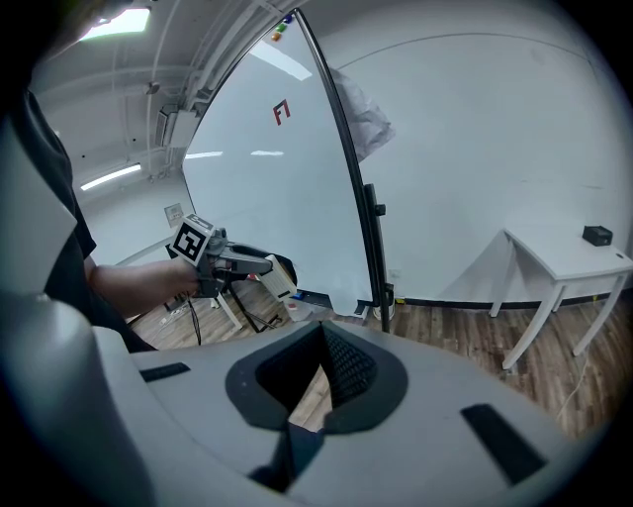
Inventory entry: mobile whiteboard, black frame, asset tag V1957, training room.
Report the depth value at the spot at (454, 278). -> 0.993 m
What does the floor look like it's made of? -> It seems to be made of wood or wood-look planks.
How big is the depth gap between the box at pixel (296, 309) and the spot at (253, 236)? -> 0.876 m
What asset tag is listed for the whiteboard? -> V1957
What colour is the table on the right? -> The table on the right is white.
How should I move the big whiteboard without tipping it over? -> Hold it by its frame with both hands and push it slowly, keeping it upright.
